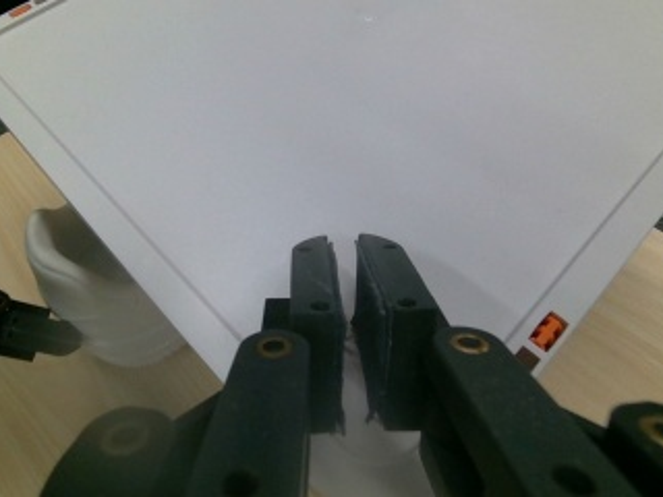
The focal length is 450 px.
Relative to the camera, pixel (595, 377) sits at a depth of 271 millimeters.
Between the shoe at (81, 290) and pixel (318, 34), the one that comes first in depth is pixel (318, 34).
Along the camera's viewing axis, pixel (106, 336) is 225 millimeters out.
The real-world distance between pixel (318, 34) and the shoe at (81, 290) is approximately 152 millimeters.
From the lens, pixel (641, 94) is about 151 millimeters away.
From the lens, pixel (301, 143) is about 142 millimeters away.
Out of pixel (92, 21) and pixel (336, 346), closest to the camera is pixel (336, 346).
